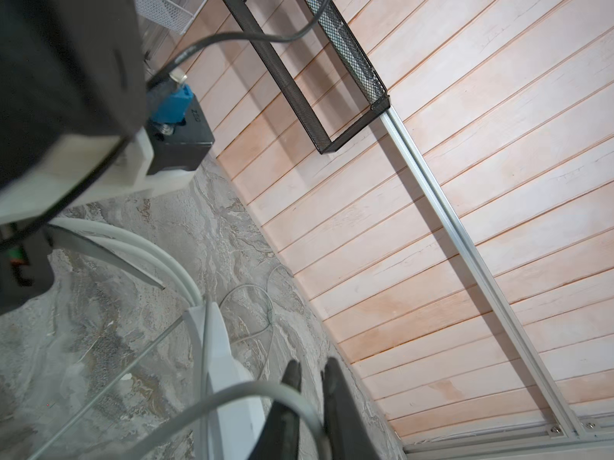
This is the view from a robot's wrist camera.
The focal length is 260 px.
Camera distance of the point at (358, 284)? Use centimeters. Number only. 64.1
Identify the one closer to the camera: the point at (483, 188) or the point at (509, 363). point at (483, 188)
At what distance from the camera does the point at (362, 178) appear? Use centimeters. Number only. 56.8
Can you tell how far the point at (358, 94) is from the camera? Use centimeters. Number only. 52.3
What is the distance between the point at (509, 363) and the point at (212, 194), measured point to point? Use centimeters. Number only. 74.8
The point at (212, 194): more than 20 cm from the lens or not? yes
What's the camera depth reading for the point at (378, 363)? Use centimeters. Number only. 68.5
